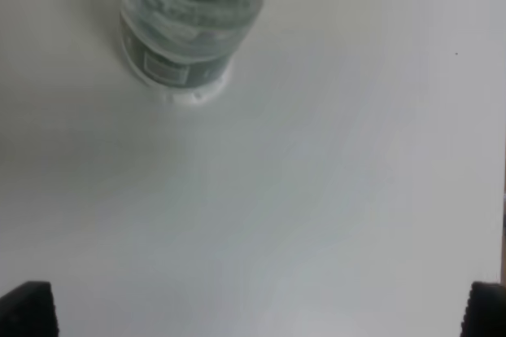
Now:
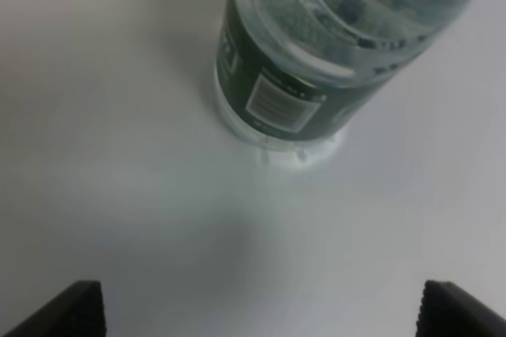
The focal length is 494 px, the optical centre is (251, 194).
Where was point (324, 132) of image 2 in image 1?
[204, 81]
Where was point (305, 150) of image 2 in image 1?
[199, 91]
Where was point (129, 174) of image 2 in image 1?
[66, 116]
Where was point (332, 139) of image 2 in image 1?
[219, 80]
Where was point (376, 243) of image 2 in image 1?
[254, 156]
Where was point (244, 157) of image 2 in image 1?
[153, 98]
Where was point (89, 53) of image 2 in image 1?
[23, 22]
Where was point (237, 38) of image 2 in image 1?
[126, 28]
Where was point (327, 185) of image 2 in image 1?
[217, 115]
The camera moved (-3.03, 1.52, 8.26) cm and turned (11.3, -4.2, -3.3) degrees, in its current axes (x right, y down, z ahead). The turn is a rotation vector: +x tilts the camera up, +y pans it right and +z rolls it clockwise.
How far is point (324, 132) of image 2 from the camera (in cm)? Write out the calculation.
In image 1: (204, 81)
Lens distortion: small
Without the rotation = (204, 81) rotated by (-11.3, 4.2, 3.3) degrees = (245, 179)
Disparity in x = 245 - 324 = -79 px
Pixels from centre = 245 - 251 = -6 px
Depth = (focal length · move right - pixels from centre · move ahead) / disparity = (494 · (-3.03) - (-6) · 8.26) / (-79) = (-1496.82 - (-49.56)) / (-79) = -1447.26 / (-79) = 18.3 cm
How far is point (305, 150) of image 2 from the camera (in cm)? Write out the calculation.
In image 1: (199, 91)
Lens distortion: small
Without the rotation = (199, 91) rotated by (-11.3, 4.2, 3.3) degrees = (239, 188)
Disparity in x = 239 - 305 = -66 px
Pixels from centre = 239 - 251 = -12 px
Depth = (focal length · move right - pixels from centre · move ahead) / disparity = (494 · (-3.03) - (-12) · 8.26) / (-66) = (-1496.82 - (-99.12)) / (-66) = -1397.7 / (-66) = 21.2 cm
